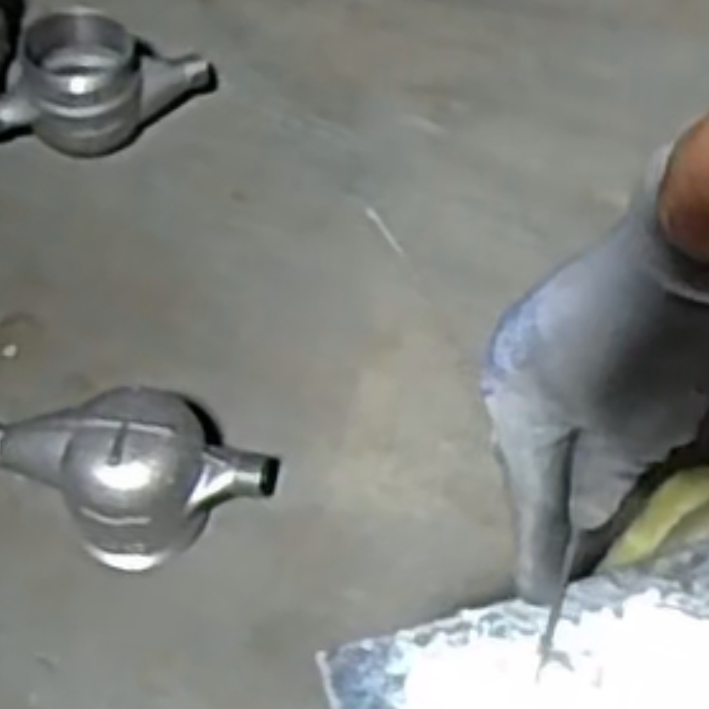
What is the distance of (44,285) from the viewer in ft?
3.410

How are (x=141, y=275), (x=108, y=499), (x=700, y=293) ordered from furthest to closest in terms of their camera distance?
(x=141, y=275) > (x=108, y=499) > (x=700, y=293)

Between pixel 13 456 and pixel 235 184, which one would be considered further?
pixel 235 184

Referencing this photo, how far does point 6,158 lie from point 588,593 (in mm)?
684

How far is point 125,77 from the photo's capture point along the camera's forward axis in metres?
1.087

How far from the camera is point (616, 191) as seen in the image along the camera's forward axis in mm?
1104

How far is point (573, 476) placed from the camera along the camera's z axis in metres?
0.502

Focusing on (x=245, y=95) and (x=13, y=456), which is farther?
(x=245, y=95)

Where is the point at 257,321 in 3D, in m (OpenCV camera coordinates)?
(-0.062, -0.021, 1.025)

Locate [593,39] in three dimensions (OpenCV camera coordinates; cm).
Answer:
(18.4, -24.3, 120.2)

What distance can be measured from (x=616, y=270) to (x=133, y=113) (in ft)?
2.314

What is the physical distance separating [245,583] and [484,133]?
1.315 ft

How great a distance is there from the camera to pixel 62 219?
3.528 ft

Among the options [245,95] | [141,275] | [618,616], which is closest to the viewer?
[618,616]

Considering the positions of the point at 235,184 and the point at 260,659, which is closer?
the point at 260,659

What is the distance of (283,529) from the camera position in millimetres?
925

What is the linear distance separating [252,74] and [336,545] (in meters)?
0.407

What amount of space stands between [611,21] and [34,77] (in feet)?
1.456

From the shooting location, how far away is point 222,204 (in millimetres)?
1100

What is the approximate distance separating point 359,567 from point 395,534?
0.030 m

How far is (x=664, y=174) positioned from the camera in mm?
452

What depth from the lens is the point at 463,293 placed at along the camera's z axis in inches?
41.57

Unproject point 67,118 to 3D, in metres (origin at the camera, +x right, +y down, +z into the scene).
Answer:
(-0.192, -0.159, 1.074)
